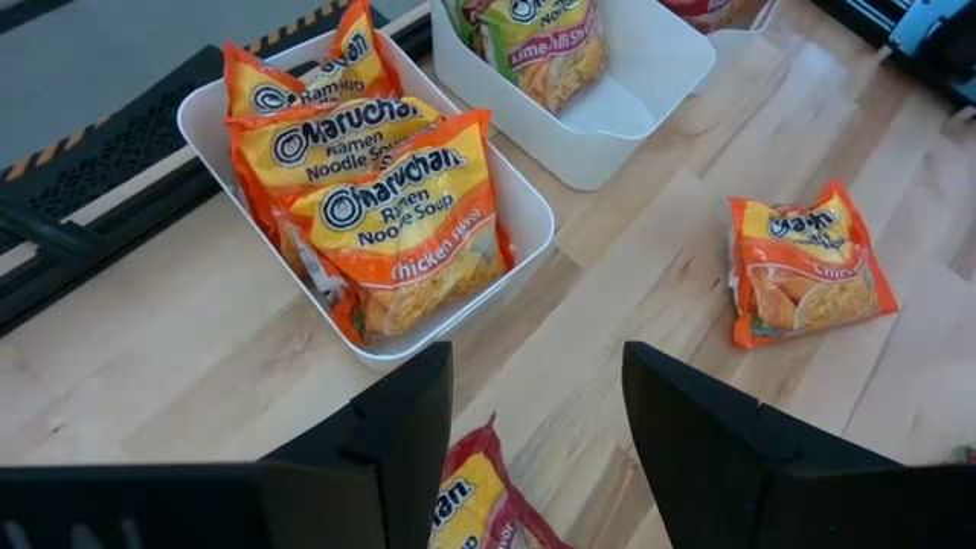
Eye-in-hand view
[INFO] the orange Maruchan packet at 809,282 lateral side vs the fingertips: right
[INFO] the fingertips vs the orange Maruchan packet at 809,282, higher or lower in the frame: lower
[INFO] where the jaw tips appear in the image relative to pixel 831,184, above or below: below
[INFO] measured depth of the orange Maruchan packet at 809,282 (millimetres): 360
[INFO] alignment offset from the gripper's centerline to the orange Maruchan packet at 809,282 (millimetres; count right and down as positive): 221, 70
